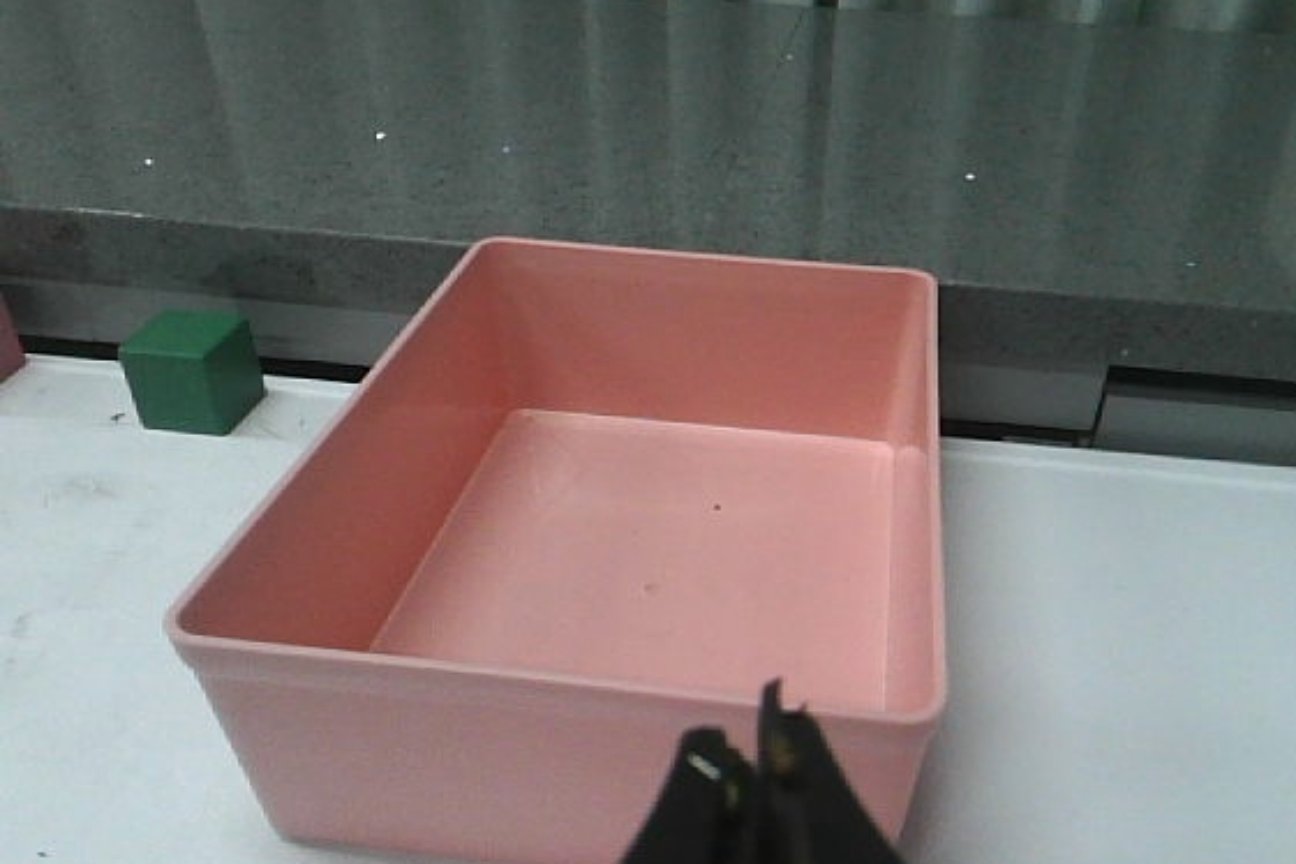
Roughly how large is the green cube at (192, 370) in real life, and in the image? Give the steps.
Actual span ~ 6.5 cm
Edge pixels: (192, 313), (192, 430)
Span in pixels = 430 - 313 = 117 px
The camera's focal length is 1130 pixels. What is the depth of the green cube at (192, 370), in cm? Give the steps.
Depth = focal length * actual span / span in pixels = 1130 * 6.5 / 117 = 62.8 cm
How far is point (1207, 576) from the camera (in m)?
0.55
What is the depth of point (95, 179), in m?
0.67
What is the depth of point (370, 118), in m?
0.78
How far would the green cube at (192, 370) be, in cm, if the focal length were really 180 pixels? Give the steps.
Depth = focal length * actual span / span in pixels = 180 * 6.5 / 117 = 10.0 cm
